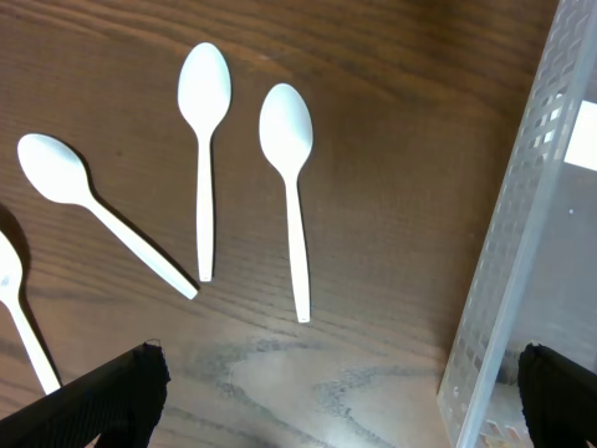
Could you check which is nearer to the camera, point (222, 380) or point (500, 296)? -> point (500, 296)
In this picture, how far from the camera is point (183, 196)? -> 29.7 cm
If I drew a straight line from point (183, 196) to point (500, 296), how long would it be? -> 21.8 cm
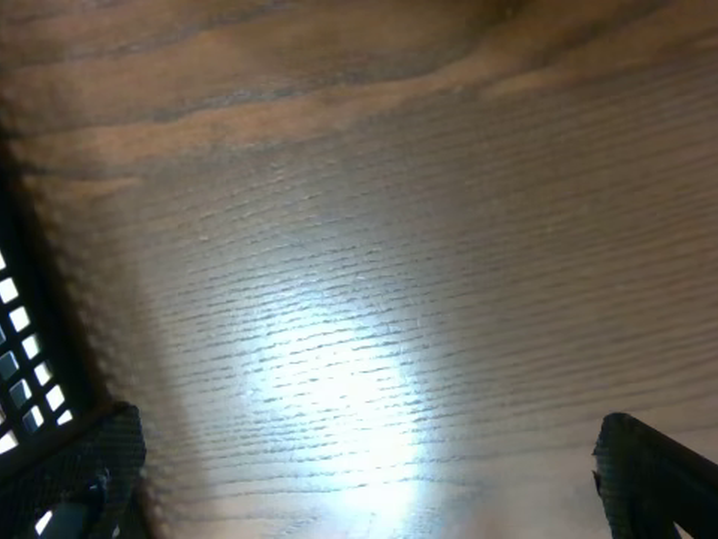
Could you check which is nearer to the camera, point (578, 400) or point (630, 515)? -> point (630, 515)
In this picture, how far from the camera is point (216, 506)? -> 25.1 cm
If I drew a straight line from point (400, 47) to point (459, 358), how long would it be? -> 13.1 cm
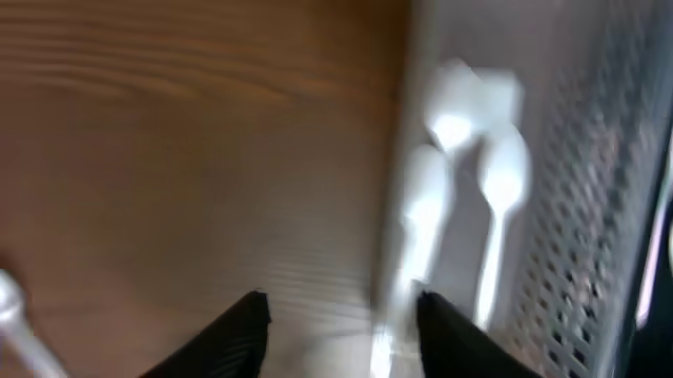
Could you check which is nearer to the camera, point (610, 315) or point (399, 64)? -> point (610, 315)
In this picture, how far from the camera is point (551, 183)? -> 25.0 cm
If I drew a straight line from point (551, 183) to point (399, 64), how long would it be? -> 14.4 cm
